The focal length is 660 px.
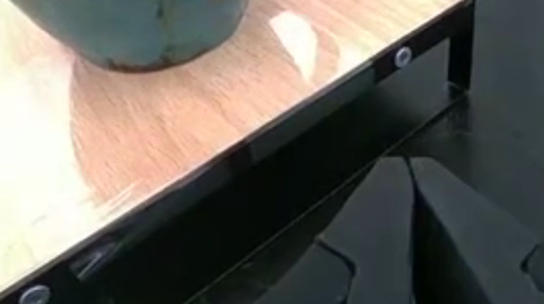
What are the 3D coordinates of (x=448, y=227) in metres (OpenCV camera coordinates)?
(0.021, 0.009, 0.078)

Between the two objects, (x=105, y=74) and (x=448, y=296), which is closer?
(x=448, y=296)

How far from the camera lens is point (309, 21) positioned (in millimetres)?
230

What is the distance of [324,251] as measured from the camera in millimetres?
72

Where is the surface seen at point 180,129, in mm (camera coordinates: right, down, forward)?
(-27, -7, 205)

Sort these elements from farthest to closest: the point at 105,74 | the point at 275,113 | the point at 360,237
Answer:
the point at 105,74 > the point at 275,113 > the point at 360,237

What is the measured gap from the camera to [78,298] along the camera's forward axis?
0.191 metres

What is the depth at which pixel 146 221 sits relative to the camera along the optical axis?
190mm

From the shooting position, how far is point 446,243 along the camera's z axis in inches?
3.01

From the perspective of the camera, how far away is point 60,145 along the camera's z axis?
208 millimetres

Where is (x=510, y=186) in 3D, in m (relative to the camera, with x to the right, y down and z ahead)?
(0.083, 0.012, 0.224)

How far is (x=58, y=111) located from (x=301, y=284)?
0.171 meters

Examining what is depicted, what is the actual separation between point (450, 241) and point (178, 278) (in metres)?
0.158

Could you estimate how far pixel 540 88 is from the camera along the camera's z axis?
0.827 feet

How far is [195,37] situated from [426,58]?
0.110 meters

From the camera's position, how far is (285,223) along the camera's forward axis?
230 mm

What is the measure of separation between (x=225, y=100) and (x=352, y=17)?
0.055 metres

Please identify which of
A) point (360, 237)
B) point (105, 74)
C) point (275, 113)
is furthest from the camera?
point (105, 74)

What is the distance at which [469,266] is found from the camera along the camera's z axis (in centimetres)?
6.9

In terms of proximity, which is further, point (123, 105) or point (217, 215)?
point (217, 215)

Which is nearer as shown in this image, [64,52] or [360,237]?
[360,237]

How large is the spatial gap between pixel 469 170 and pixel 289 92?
0.240ft
